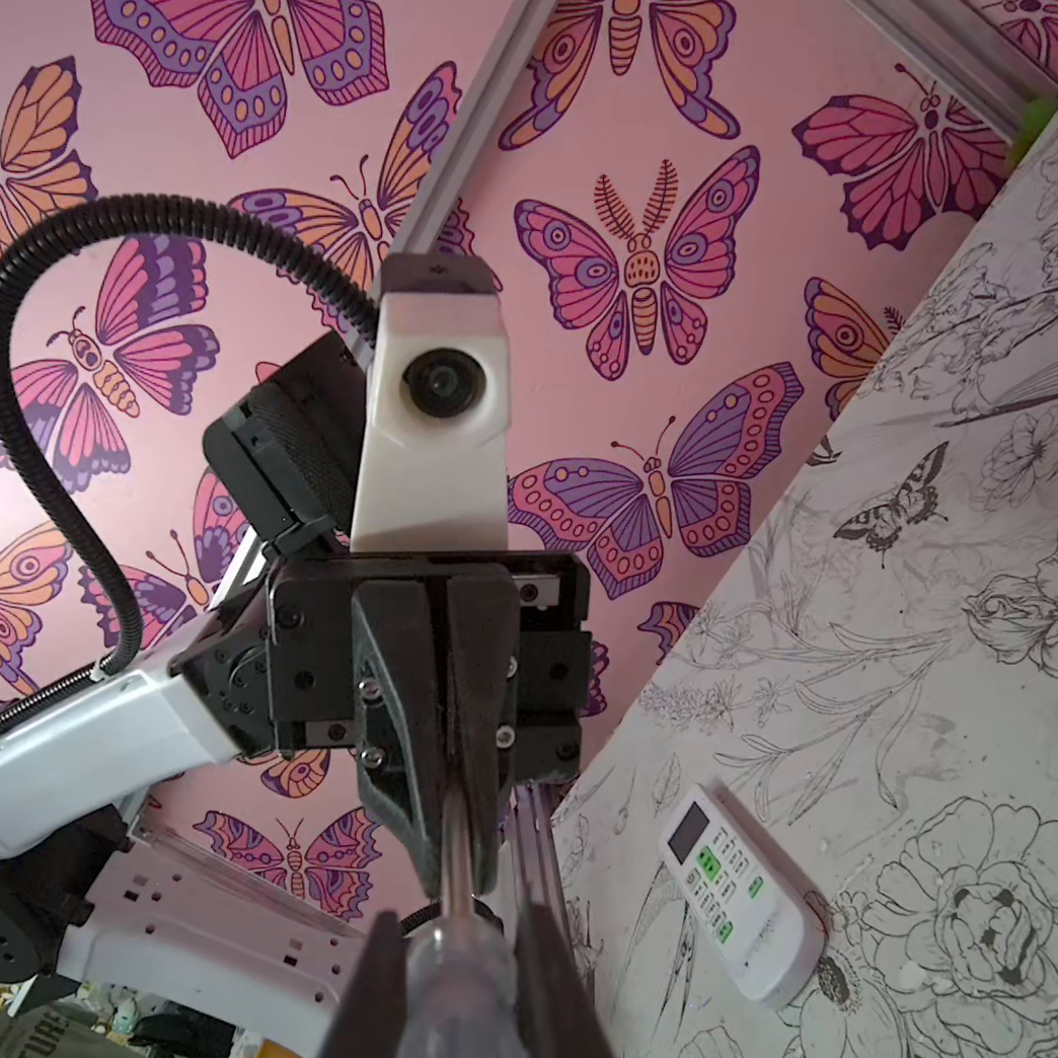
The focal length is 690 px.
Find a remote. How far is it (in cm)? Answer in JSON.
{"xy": [764, 930], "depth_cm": 37.3}
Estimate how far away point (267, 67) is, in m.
0.581
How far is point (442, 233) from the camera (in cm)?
61.1
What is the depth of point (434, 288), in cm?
16.8
